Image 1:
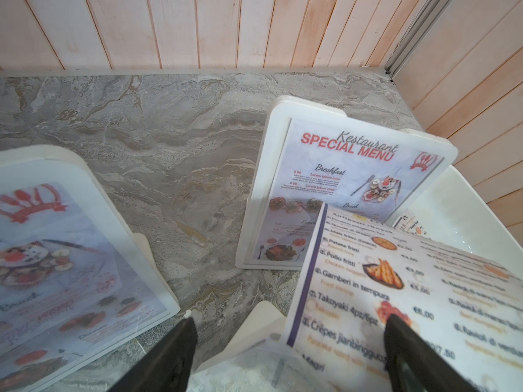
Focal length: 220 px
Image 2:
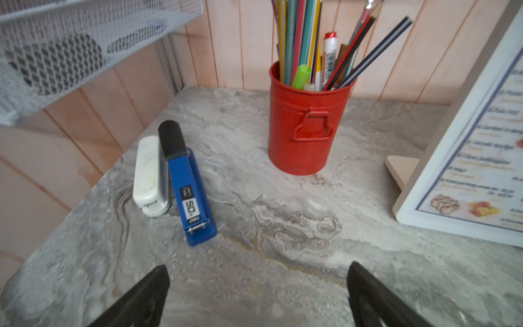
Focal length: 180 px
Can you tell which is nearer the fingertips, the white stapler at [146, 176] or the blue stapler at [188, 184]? the blue stapler
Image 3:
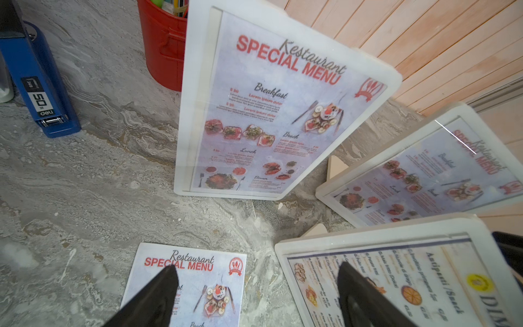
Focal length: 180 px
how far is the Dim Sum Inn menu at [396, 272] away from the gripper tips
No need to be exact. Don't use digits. fifteen centimetres
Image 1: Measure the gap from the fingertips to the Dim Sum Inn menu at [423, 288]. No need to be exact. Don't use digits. nine centimetres
